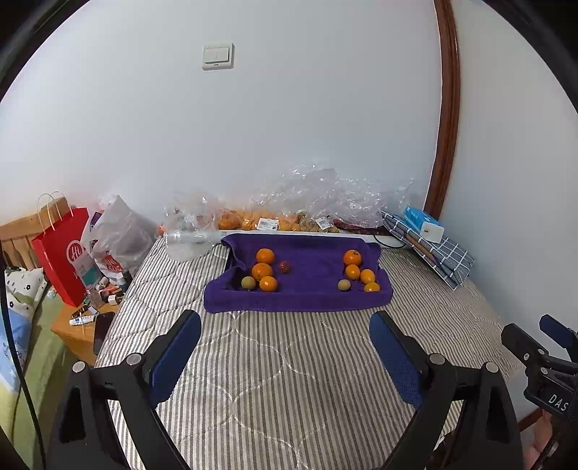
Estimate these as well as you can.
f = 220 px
From the camera's point of view, which is nearer: the blue-white box at (425, 222) or the folded checked cloth at (434, 250)? Tell me briefly.
The folded checked cloth is closer to the camera.
how far the folded checked cloth at (434, 250) from the point at (383, 234)
Tell me briefly.
Around 17.1 cm.
distance camera the small dark red fruit at (284, 266)
Tell me briefly.
Somewhere near 47.0 cm.
For the greenish round fruit at (248, 283) and the point at (182, 104), whose distance to the camera is larger? Tell me briefly.
The point at (182, 104) is deeper.
Looking at this photo, what's the depth of the purple towel-lined tray at (307, 300)? Tell me briefly.
It's about 38.3 cm away.
Does the point at (148, 320) lie beyond 70 cm of the camera? Reply YES or NO.
NO.
How far from the camera would you say the point at (459, 213) is? Tell me briefly.
Around 61.5 cm.
What's the depth of the point at (142, 181) in this frame? Tell me briefly.
About 59.1 cm from the camera.
